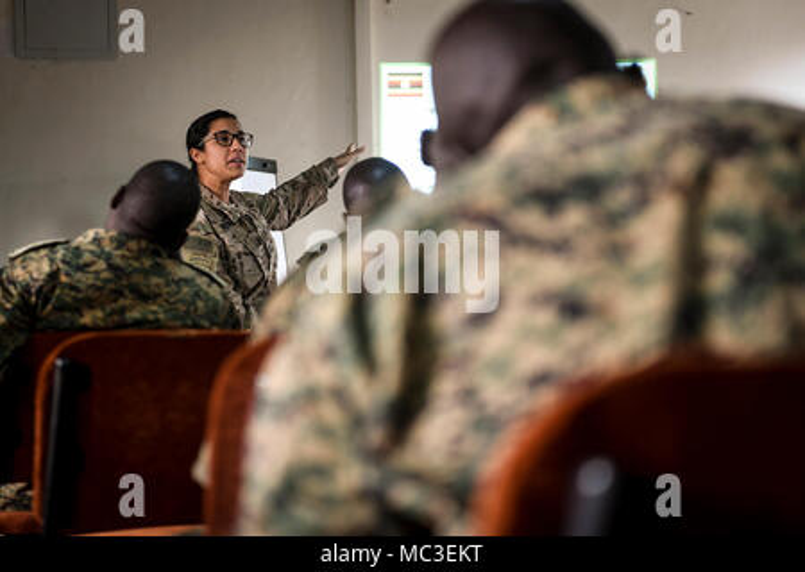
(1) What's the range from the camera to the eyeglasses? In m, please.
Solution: 4.02
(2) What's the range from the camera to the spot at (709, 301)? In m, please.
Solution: 1.77
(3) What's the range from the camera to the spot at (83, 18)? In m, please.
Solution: 4.72
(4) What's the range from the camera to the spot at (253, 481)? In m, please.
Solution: 1.77
